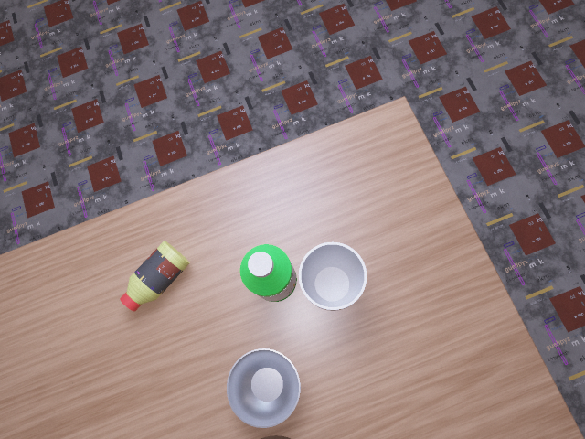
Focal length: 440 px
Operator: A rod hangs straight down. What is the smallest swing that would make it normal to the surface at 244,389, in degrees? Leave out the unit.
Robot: 36
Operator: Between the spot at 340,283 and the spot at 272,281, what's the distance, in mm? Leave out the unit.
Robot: 150
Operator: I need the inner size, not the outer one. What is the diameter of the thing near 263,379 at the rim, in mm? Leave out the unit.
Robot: 98
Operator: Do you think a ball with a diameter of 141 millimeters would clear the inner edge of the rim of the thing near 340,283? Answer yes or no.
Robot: no
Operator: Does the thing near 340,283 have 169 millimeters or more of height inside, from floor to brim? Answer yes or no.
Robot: no
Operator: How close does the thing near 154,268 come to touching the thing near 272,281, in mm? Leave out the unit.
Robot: 97
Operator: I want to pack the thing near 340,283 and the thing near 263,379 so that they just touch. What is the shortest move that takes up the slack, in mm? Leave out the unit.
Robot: 81
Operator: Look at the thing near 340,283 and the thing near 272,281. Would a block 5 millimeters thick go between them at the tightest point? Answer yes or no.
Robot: yes
